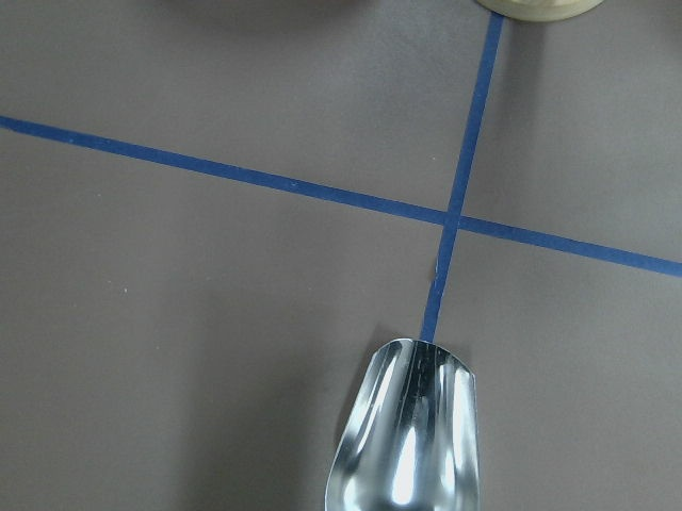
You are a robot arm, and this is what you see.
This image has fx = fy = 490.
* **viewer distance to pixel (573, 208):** 354 millimetres
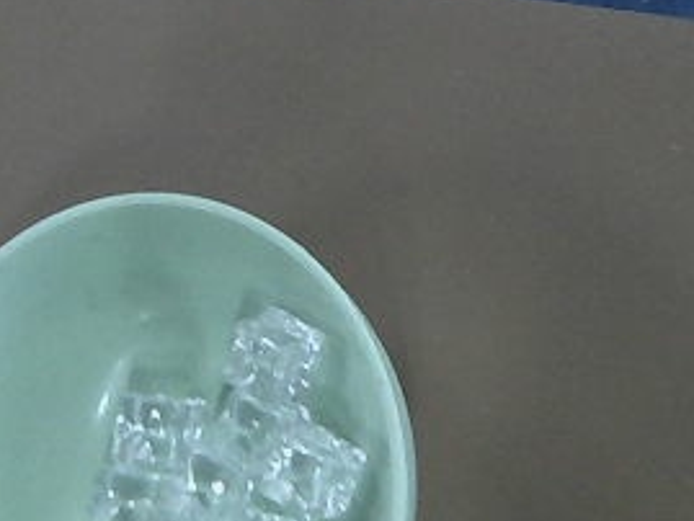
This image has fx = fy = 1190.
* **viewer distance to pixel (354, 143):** 330 millimetres
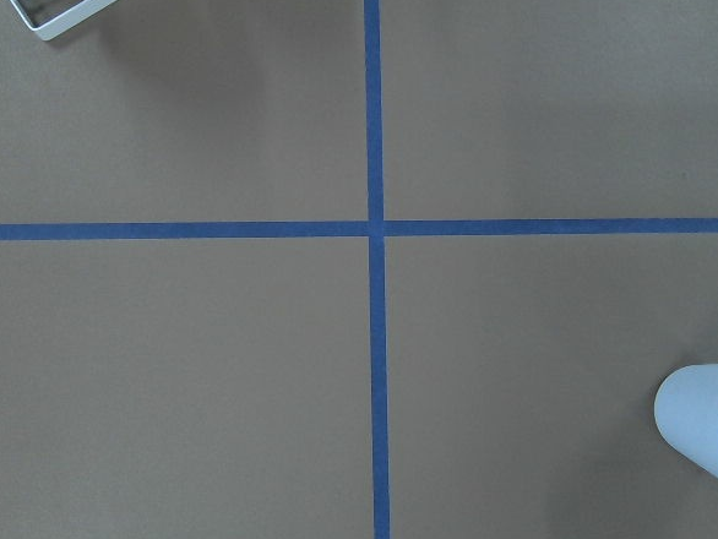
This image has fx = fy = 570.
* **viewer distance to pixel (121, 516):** 345 millimetres
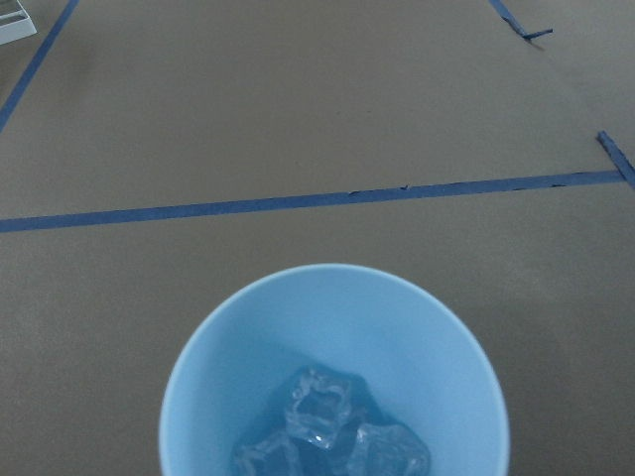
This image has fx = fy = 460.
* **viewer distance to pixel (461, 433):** 124 millimetres
